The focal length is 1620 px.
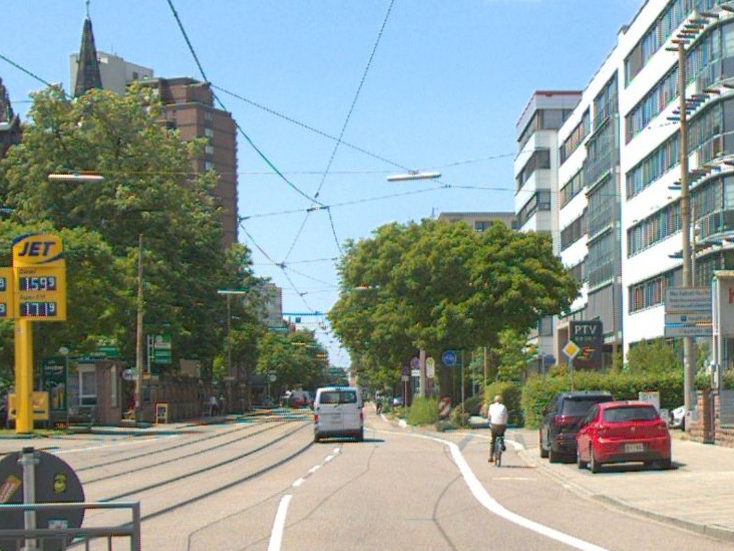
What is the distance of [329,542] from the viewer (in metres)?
16.8

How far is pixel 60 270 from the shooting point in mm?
68852

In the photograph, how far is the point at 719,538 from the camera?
17228mm

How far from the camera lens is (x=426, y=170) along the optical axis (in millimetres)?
51364

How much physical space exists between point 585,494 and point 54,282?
46.6 meters

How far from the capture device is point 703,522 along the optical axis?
19.2 metres

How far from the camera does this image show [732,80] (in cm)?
6790

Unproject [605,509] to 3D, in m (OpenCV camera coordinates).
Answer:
(3.21, 3.01, 21.61)

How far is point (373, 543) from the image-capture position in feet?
55.2

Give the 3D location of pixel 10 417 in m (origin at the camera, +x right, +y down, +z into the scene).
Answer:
(-15.37, 5.87, 71.61)

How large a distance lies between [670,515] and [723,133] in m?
54.0

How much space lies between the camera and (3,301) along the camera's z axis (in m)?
68.9

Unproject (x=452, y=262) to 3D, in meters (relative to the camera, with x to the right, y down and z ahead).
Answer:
(3.80, -0.56, 71.63)

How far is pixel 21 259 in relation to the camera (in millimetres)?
68915

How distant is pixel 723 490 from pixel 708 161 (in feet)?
154
